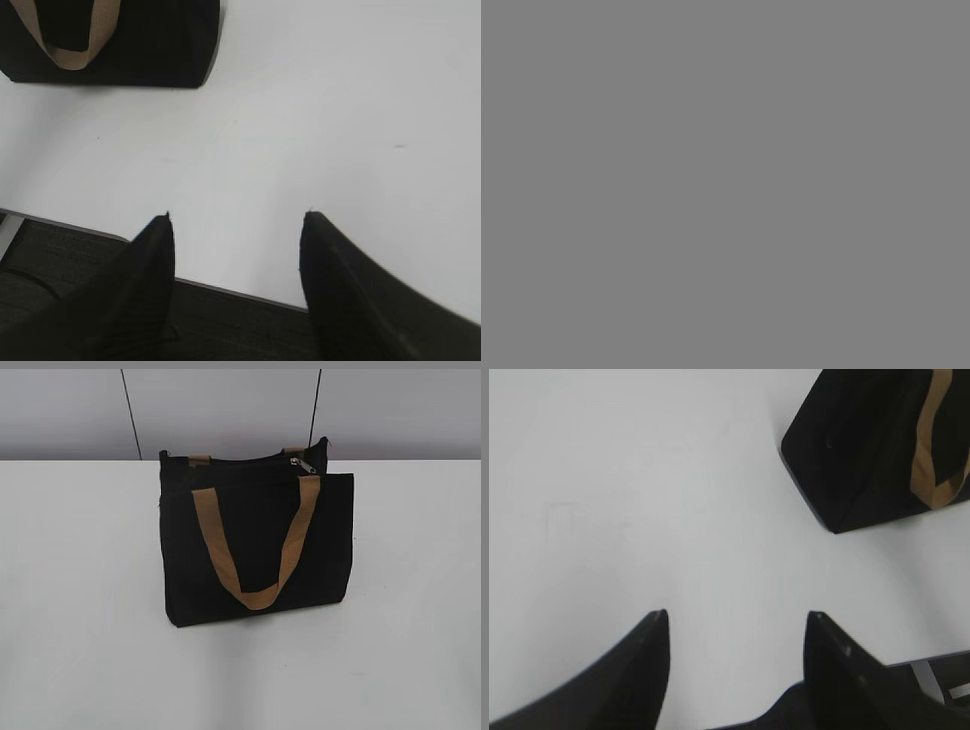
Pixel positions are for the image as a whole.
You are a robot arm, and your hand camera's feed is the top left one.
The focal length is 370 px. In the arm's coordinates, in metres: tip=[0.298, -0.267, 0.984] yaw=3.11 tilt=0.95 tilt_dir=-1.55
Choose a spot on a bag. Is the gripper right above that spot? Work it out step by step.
Bag: pixel (144, 45)
Spot straight below the gripper: (252, 323)
Gap right in the image ≈ -0.100 m
Gap up in the image ≈ 0.259 m
Image right, in the arm's axes = (cos(yaw), sin(yaw)) = (cos(3.11), sin(3.11)) = (-1.000, 0.032)
Image up, in the arm's axes = (-sin(yaw), cos(yaw)) = (-0.032, -1.000)
Move = gap right × image right + gap up × image up = -0.100 × (-1.000, 0.032) + 0.259 × (-0.032, -1.000) = (0.092, -0.262) m
New position = tip + move = (0.298, -0.267) + (0.092, -0.262) = (0.390, -0.529) m
Length of the move = √(0.092² + (-0.262)²) = 0.278 m
Lined up (within 0.02 m)? 0.278 ≥ 0.02, so no
